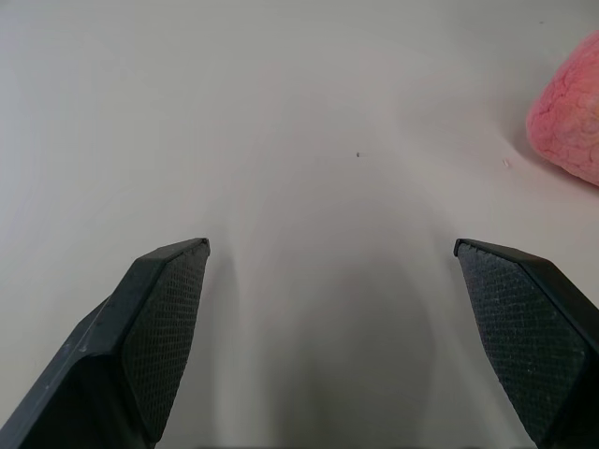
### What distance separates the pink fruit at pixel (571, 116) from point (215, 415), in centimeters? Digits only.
14.9

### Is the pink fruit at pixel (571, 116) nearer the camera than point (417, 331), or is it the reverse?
point (417, 331)

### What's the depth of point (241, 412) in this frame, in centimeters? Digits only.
9.5

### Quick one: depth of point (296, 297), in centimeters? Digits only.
11.4

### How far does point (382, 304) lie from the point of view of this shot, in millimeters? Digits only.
112

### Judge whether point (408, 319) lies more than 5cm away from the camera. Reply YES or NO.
YES

